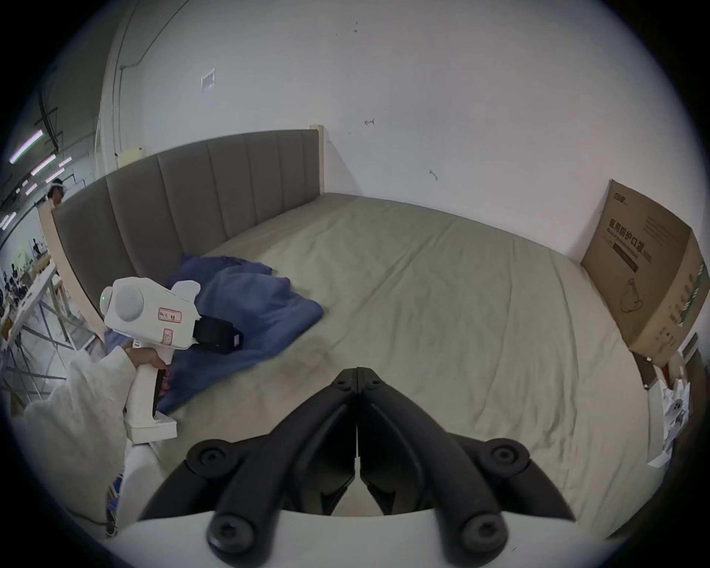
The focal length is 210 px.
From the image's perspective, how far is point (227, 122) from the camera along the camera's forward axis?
106.5 centimetres

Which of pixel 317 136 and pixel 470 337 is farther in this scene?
pixel 317 136

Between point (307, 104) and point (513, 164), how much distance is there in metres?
1.075

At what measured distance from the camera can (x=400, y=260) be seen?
21.25 inches

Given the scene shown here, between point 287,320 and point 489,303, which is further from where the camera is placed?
point 489,303

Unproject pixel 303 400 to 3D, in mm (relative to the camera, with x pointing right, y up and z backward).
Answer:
(-71, -159, -254)

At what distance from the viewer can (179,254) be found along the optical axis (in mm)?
478

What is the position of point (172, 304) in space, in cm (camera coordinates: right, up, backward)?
(-23.8, -2.7, -20.7)

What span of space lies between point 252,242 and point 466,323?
627 mm

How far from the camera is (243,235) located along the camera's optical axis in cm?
64.8

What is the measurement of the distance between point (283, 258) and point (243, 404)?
1.242 ft

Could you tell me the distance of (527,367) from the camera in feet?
0.928

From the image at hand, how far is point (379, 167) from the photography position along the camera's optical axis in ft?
3.067

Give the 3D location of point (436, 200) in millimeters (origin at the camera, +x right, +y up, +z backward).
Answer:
(394, 402, -914)

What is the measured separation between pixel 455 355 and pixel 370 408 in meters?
0.299

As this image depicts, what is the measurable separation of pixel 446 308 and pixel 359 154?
896mm

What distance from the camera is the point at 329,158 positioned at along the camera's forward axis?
1003mm

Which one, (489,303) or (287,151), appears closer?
(489,303)

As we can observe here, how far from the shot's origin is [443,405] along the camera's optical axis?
0.251m

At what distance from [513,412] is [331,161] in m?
1.224

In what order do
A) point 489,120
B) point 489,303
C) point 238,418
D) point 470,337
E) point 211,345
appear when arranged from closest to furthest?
point 238,418, point 211,345, point 470,337, point 489,303, point 489,120

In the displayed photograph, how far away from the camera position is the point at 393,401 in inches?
2.88

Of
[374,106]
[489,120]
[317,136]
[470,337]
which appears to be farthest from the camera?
[317,136]
